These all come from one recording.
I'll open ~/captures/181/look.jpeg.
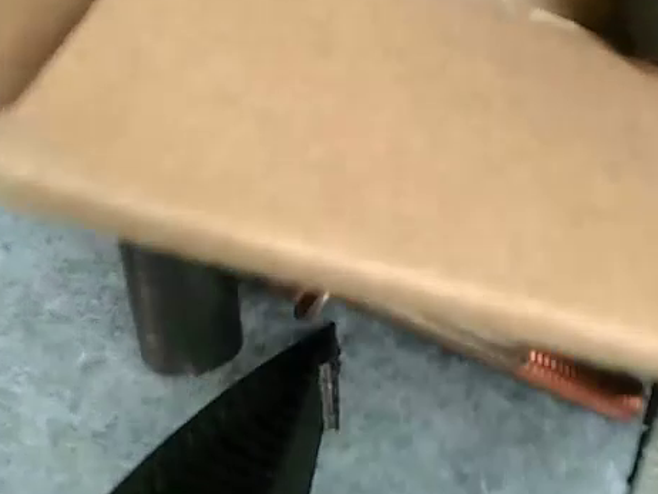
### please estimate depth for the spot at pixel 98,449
The spot at pixel 98,449 sits about 13.9cm away.

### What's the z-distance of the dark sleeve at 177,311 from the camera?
10.9cm, roughly.

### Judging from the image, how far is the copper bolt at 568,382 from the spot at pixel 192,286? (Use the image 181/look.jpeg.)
~7.0cm

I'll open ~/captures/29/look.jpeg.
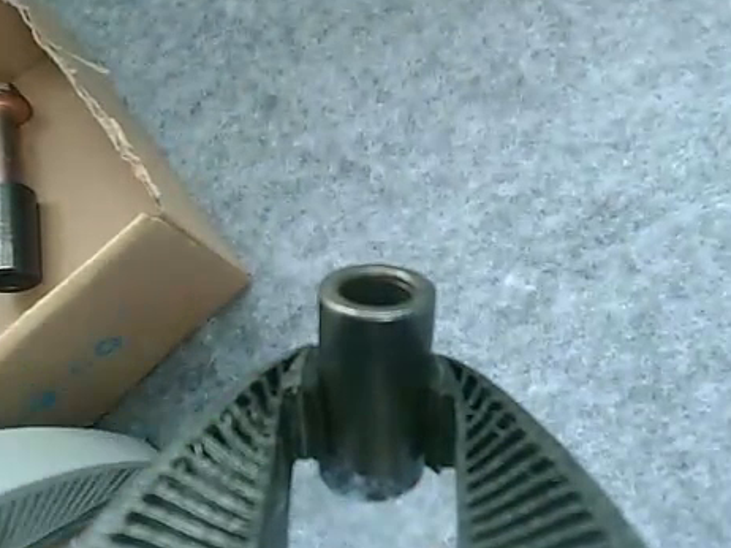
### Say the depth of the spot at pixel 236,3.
The depth is 26.6cm.

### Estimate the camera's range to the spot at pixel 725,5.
Its depth is about 19.6cm.

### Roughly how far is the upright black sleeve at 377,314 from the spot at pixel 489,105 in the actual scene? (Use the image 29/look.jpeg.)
Looks like 13.0cm.

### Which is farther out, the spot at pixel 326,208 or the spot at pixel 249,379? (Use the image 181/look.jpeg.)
the spot at pixel 249,379

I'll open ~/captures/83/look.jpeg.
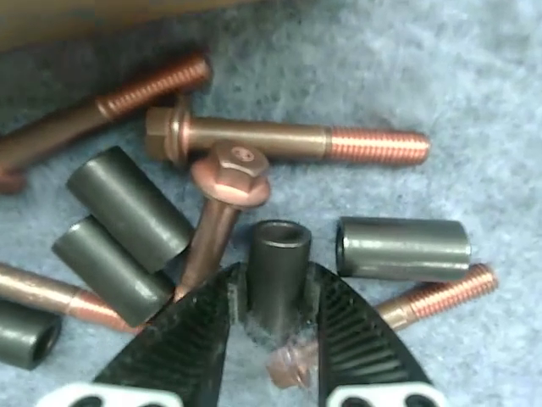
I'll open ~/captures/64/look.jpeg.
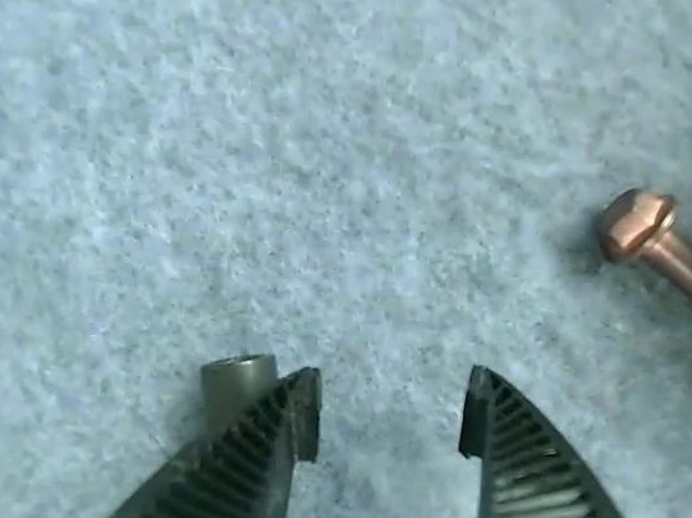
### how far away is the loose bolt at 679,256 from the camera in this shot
That's 13.2cm.

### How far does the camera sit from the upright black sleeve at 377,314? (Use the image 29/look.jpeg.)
Around 10.2cm.

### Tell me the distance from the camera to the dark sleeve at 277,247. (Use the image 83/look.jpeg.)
I'd estimate 10.2cm.

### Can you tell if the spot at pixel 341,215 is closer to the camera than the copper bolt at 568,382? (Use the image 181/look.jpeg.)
yes

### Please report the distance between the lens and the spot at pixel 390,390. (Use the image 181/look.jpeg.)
Close to 12.8cm.

